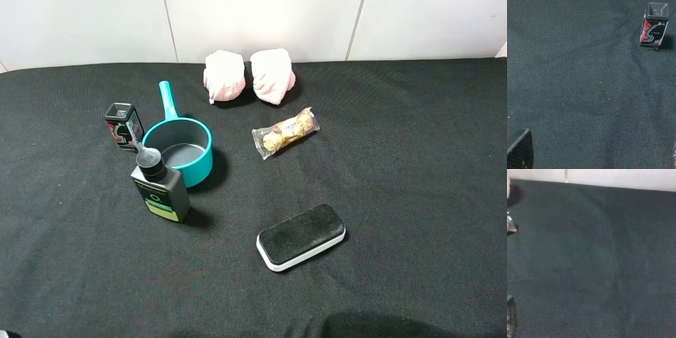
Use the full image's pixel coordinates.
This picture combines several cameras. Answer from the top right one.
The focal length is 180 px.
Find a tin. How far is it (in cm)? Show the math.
Position in the image: (654, 25)
Opposite edges: (642, 22), (666, 27)
Size in pixels = √((666 − 642)² + (27 − 22)²) = 25 px
Real size ≈ 4.3 cm
Distance = focal length × real size / size in pixels = 180 × 4.3 / 25 = 31.0 cm
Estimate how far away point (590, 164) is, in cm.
27.9
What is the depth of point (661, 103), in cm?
31.7
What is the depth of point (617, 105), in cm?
32.2
